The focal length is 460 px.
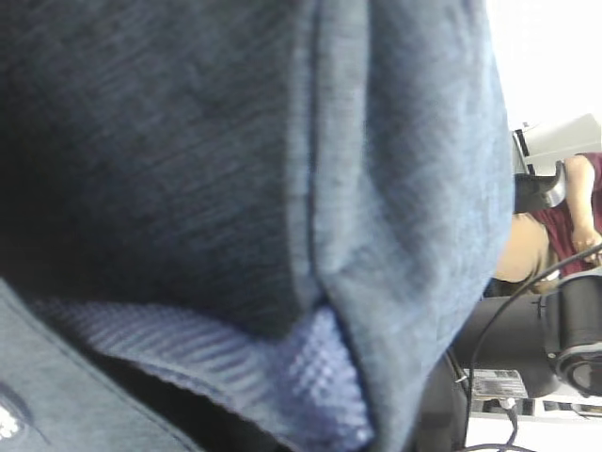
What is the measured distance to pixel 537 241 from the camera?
1.35 metres

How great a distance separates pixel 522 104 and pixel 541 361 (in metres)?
0.41

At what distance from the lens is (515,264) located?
1.32 m

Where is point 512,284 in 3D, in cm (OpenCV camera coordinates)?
(63.0, 22.2, 138.9)

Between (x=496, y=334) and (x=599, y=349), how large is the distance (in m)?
0.08

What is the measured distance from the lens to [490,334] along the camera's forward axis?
1.349ft

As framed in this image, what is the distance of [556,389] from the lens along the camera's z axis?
0.40 m

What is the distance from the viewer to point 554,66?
618 millimetres

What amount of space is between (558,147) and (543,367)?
2.96 meters

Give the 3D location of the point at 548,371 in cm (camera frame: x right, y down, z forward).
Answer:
(20.6, 13.4, 38.8)

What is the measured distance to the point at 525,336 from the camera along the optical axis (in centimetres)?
39.6

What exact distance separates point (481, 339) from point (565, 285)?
0.280 ft

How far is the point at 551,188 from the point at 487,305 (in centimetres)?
116.0

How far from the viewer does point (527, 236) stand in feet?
4.37

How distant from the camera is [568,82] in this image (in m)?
0.62

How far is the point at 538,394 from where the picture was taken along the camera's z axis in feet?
1.33

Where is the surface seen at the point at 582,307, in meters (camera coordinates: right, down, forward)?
(0.231, 0.079, 0.383)
